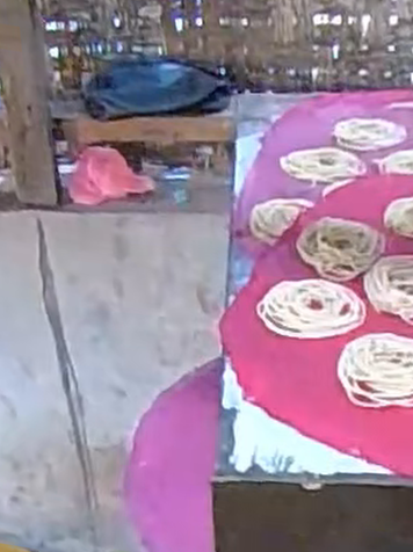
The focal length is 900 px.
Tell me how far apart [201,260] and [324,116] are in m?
0.389

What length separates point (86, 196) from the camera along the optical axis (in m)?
1.304

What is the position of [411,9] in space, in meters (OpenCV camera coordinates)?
(0.278, -0.364, 1.265)

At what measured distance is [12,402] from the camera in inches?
57.53

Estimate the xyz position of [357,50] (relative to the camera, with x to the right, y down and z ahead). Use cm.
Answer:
(21.3, -32.0, 130.5)

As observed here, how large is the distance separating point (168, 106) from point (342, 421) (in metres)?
0.721

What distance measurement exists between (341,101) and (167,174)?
403mm

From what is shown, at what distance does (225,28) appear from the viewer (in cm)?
129.8

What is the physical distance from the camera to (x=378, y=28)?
1.282 metres

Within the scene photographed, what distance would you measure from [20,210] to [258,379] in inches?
28.85

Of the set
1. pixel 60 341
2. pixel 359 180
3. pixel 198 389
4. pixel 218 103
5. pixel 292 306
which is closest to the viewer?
pixel 292 306

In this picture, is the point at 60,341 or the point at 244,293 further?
the point at 60,341

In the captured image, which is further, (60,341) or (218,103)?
(60,341)

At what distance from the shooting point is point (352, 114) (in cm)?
98.8

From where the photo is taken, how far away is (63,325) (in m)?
1.401

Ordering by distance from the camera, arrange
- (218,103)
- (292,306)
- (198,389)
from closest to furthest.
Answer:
(292,306) → (198,389) → (218,103)

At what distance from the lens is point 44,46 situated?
4.275 feet

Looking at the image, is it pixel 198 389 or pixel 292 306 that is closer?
pixel 292 306

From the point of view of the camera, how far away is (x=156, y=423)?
0.975 meters

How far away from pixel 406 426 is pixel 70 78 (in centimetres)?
88.0

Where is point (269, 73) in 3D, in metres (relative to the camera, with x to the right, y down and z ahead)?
(0.090, -0.292, 1.316)

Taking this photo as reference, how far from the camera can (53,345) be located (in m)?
1.413

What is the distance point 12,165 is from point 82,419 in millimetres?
443
